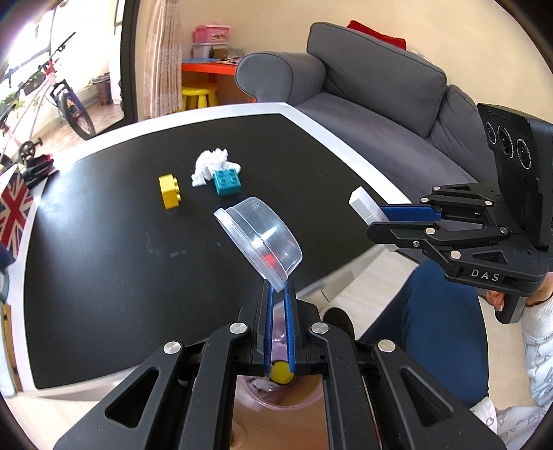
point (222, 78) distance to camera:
130.1 centimeters
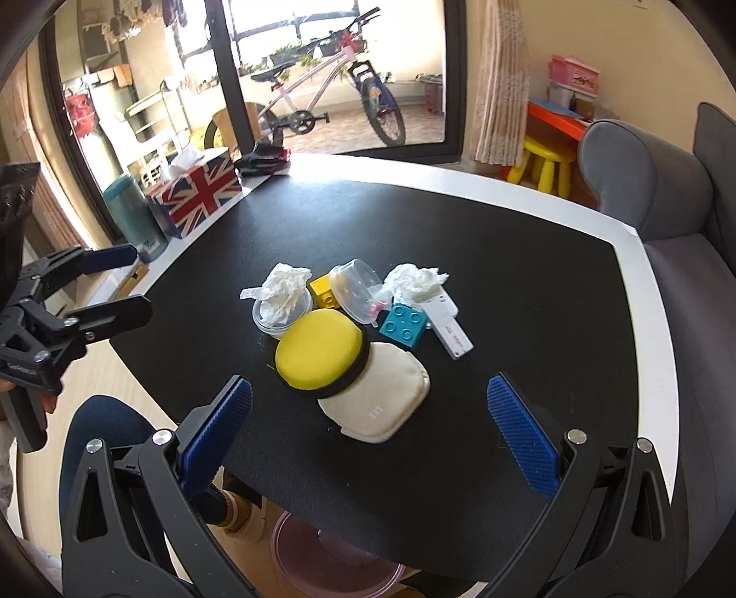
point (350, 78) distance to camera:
126.9 centimeters
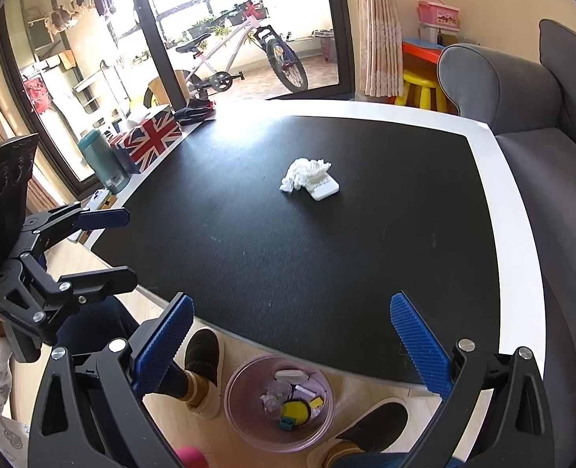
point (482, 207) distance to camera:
26.1 centimeters
